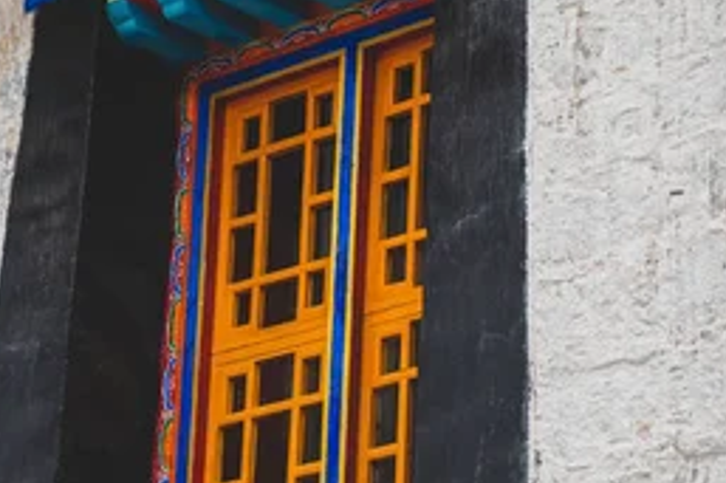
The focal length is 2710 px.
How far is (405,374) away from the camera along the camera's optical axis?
21.8 feet

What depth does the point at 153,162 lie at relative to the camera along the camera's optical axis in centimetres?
742

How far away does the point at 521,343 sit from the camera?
20.0ft

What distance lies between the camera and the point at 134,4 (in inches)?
291

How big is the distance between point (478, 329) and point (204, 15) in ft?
4.95

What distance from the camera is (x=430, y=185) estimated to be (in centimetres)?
647

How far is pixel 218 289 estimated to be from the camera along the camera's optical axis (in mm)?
7198

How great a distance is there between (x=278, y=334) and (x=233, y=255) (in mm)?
363

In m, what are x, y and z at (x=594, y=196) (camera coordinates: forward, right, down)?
(6.10, 0.52, -0.10)

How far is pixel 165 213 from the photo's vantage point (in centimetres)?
738

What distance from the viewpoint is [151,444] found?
281 inches

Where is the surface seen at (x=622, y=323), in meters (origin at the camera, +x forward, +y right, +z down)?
(5.94, 0.56, 0.18)

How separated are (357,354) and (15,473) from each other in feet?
3.29

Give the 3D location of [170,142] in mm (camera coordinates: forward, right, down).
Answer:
(7485, -531, -273)

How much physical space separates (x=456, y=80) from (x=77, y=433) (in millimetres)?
1420

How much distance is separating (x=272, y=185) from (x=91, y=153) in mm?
517

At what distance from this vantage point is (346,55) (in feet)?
23.4

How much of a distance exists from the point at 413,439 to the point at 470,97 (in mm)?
818
